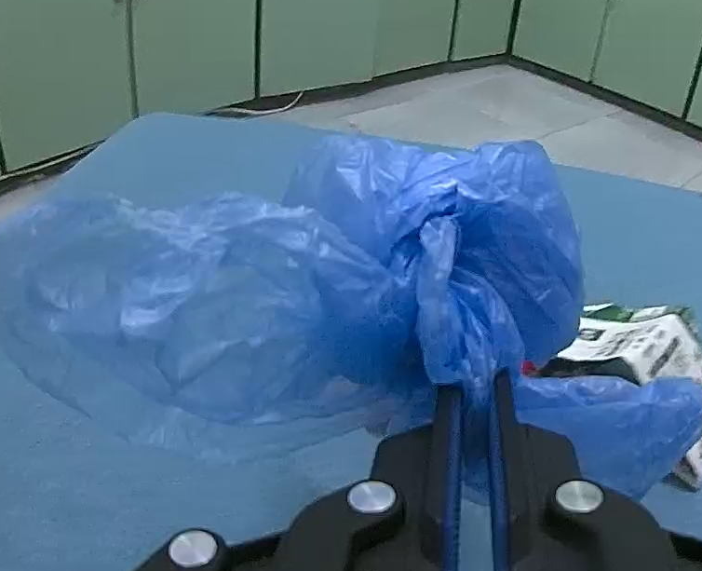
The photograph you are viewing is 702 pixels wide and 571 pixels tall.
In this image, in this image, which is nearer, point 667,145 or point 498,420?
point 498,420

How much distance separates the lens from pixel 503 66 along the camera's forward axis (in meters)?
2.478

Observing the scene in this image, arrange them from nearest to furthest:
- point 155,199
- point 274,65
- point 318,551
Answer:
point 318,551 < point 155,199 < point 274,65

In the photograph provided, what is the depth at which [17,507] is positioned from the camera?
0.212 m

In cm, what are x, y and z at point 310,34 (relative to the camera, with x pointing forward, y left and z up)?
(179.1, 16.2, 82.5)

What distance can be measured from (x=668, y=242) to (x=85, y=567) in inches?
16.33

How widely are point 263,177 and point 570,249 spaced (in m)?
0.352

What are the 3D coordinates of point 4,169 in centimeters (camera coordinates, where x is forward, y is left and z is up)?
(136.2, 98.4, 29.3)

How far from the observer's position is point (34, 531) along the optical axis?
204mm

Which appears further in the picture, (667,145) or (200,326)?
(667,145)

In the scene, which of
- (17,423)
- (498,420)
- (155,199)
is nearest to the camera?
(498,420)

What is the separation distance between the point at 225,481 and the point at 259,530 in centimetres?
2.8

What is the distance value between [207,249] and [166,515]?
0.168 m

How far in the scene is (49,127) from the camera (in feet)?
4.593

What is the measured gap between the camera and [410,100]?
2.034 metres

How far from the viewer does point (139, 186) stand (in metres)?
0.427

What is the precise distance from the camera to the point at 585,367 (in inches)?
9.22

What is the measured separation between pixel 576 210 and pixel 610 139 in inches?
66.45

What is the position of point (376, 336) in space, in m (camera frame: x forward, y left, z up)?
(0.103, -0.004, -0.009)

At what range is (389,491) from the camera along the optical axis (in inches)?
3.03

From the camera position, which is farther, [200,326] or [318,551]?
[200,326]

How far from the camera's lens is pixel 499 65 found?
2472 mm

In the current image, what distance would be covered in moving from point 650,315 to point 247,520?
0.213m
